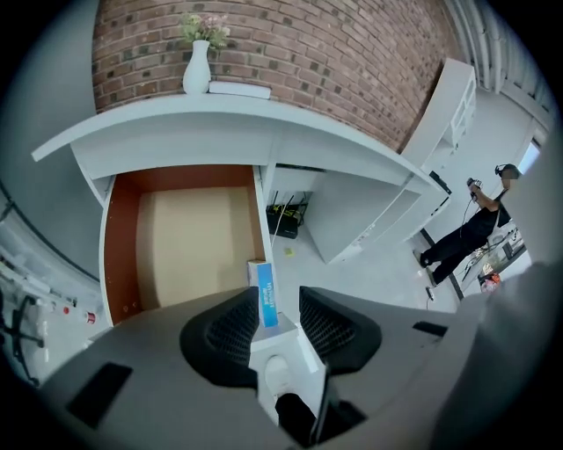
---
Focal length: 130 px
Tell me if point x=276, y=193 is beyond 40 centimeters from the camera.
yes
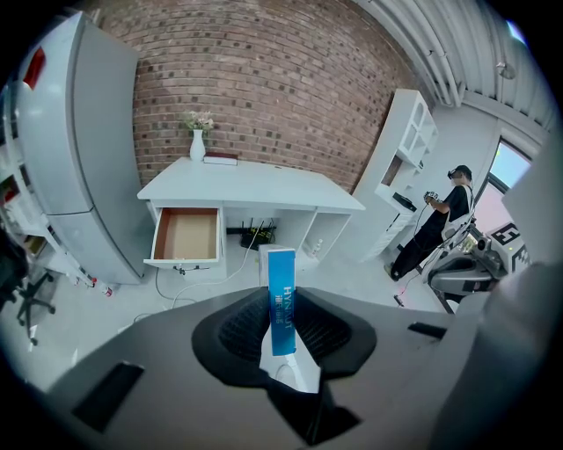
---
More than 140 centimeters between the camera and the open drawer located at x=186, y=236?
no
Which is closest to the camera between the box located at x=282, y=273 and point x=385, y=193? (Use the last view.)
the box located at x=282, y=273
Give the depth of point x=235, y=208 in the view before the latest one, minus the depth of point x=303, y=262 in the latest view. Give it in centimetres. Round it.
-89 centimeters
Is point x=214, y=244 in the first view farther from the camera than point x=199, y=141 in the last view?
no
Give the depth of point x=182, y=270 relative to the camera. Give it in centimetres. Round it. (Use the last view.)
46 centimeters
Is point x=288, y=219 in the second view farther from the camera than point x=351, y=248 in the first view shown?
yes
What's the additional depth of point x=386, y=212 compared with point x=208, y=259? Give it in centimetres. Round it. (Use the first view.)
47 centimeters
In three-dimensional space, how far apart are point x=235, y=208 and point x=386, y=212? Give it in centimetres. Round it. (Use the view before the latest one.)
89 centimeters
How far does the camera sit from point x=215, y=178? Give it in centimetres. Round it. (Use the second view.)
65 centimeters
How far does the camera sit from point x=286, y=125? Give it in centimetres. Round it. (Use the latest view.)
94 centimeters
